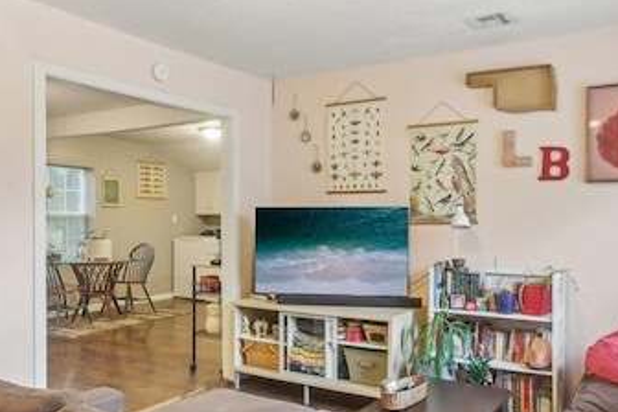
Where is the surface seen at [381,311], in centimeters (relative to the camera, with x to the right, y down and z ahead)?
(47, 69, 360)

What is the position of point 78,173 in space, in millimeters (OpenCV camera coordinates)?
(-3031, -410, 7455)

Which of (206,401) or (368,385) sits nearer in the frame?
(206,401)

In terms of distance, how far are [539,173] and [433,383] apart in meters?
1.55

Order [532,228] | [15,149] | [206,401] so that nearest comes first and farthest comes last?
[206,401] → [15,149] → [532,228]

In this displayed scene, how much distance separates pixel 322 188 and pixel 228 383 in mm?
1625

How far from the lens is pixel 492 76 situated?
3602mm

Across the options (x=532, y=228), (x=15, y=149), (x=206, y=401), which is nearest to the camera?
(x=206, y=401)

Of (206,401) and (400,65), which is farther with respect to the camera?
(400,65)

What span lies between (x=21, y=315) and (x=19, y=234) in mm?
405

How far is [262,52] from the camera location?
12.5 feet

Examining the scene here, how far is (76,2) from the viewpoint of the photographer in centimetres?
293

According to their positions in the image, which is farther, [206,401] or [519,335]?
[519,335]

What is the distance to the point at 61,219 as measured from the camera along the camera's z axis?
7342 mm

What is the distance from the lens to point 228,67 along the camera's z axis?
4.16 meters

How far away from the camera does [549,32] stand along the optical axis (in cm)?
336

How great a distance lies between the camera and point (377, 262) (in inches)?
149

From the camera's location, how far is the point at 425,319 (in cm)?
375

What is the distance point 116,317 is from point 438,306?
4577 millimetres

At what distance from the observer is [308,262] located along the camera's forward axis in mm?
3930

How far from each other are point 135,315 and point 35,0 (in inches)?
188

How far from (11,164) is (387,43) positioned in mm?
2267

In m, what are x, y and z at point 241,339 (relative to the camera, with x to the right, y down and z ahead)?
(-0.49, 0.98, 4.05)
